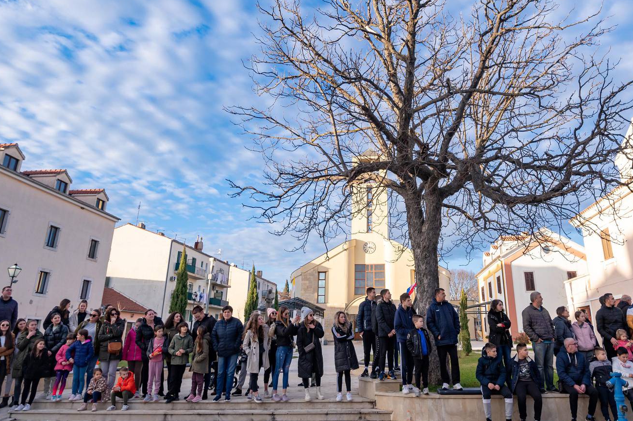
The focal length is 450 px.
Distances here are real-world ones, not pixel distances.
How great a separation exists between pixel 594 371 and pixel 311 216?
653 centimetres

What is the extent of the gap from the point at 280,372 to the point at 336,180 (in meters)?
4.80

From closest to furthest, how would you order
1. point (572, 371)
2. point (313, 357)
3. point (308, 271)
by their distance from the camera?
1. point (572, 371)
2. point (313, 357)
3. point (308, 271)

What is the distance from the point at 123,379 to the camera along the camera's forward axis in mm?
10181

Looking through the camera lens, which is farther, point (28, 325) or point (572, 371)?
point (28, 325)

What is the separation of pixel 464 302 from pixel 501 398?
2470 centimetres

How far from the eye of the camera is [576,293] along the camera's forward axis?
27.0 m

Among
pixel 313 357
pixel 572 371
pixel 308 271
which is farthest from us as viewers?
pixel 308 271

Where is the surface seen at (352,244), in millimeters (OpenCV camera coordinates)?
(3367, 2951, 41345)

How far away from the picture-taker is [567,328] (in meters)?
9.01

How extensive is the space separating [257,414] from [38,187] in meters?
23.5

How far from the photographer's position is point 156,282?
4348cm

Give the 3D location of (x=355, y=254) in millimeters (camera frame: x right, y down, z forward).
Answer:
(3598, 3933, 41505)

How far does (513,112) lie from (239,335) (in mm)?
8431

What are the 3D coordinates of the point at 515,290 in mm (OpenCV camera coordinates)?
(16416, 6443, 37049)

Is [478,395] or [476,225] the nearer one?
[478,395]

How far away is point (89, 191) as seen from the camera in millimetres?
31676

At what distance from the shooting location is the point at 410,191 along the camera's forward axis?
35.7 ft

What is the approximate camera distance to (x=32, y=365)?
10.3m

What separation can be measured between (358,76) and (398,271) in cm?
3178

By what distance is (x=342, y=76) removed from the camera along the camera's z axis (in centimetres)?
1033

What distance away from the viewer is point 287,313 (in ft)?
32.7

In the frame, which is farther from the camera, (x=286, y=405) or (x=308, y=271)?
(x=308, y=271)
